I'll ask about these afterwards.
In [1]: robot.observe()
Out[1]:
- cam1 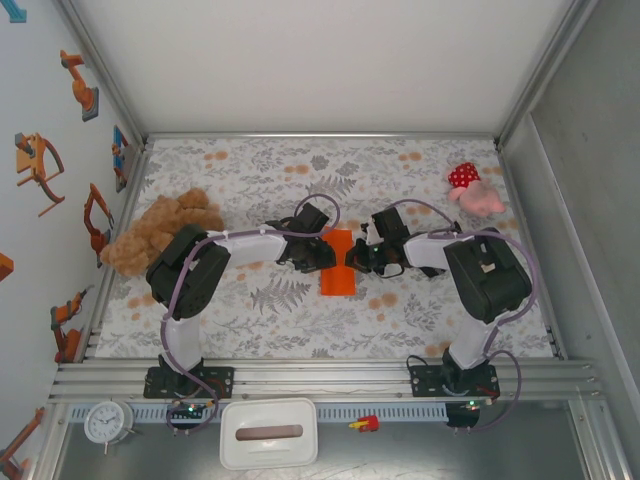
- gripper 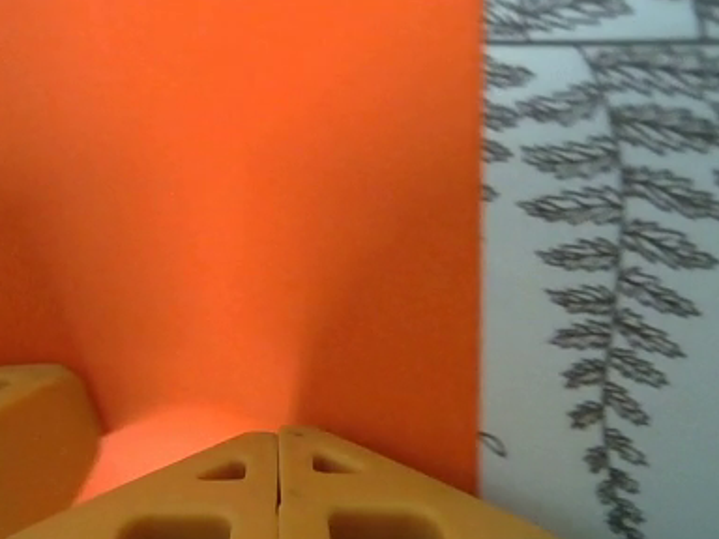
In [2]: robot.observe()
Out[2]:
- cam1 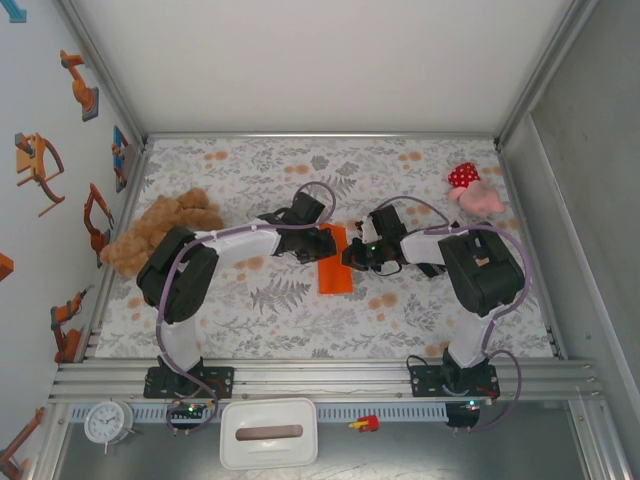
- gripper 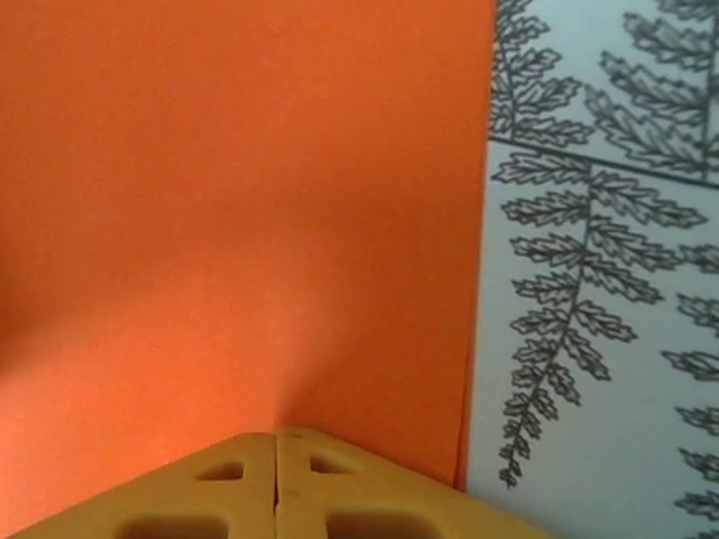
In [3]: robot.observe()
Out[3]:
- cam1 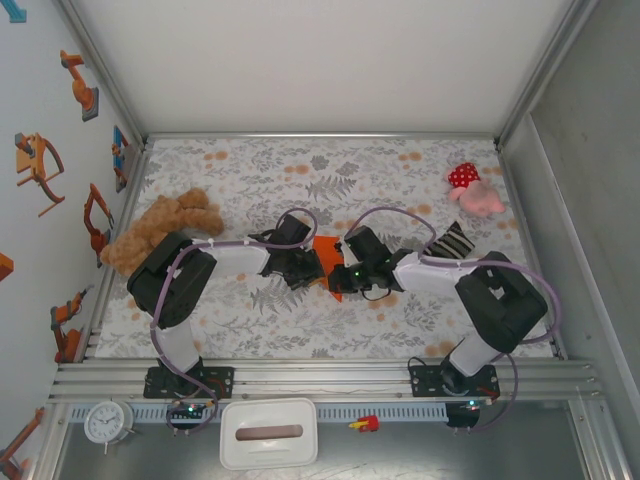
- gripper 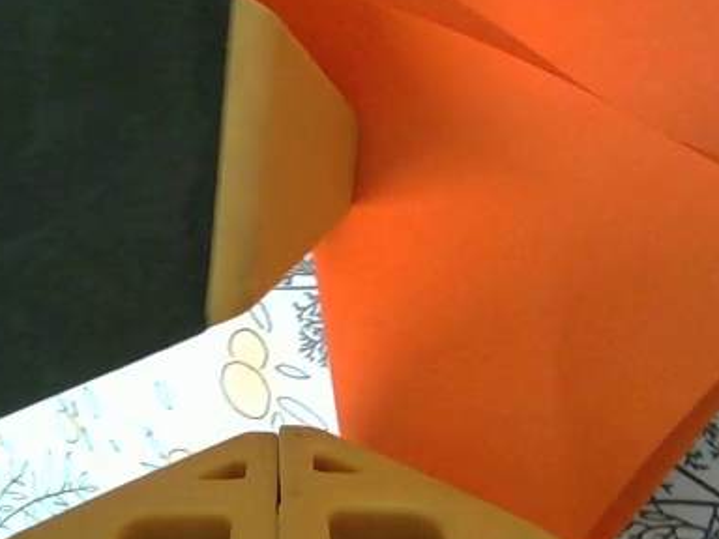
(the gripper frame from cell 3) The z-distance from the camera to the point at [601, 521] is 105 millimetres.
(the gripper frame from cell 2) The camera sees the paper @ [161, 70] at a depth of 87 millimetres.
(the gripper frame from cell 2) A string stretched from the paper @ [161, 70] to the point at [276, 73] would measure 18 millimetres.
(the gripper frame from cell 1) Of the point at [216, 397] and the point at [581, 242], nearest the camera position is the point at [581, 242].
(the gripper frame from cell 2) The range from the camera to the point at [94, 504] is 72 millimetres.
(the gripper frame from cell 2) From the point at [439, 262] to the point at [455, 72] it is 18 millimetres.
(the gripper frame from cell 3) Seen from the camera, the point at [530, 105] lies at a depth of 97 millimetres.
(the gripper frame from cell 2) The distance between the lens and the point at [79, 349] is 117 millimetres.
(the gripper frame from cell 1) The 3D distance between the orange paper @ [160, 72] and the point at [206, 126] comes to 9 millimetres.
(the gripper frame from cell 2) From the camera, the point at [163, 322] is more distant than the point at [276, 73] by 25 millimetres.
